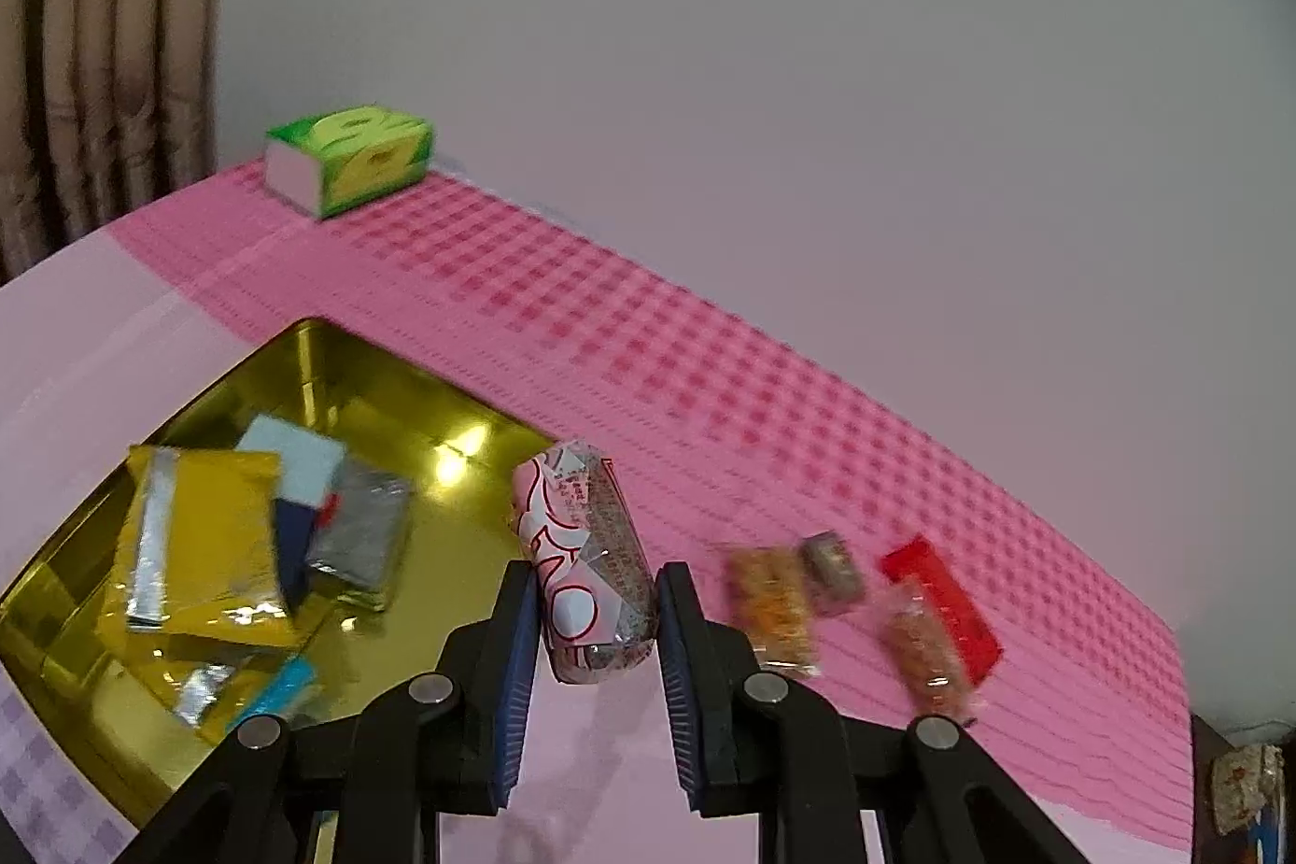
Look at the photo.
With left and right reversed by mistake, which of the pink-and-white wrapped snack roll or the red packet @ x=941, y=605 would be picked as 'the one on the right'?
the pink-and-white wrapped snack roll
If an ultrasonic sensor beside the lens pinged both, which echo would return first: the red packet @ x=941, y=605 or the pink-and-white wrapped snack roll?
the pink-and-white wrapped snack roll
Answer false or true: the green tissue box @ x=353, y=157 would be the longer one if set beside the pink-and-white wrapped snack roll.
true
Under the rule 'ignore the pink-and-white wrapped snack roll unless it is the farther of it and the red packet @ x=941, y=605 from the lens', is the pink-and-white wrapped snack roll ignored?
yes
Which side should I shove the green tissue box @ x=353, y=157 from, left or right, so it slides out of the frame across the closer side edge?
right
If you resized a life-size image of the green tissue box @ x=353, y=157 to match the actual dimensions of the pink-and-white wrapped snack roll, would you be enlarging it?
no
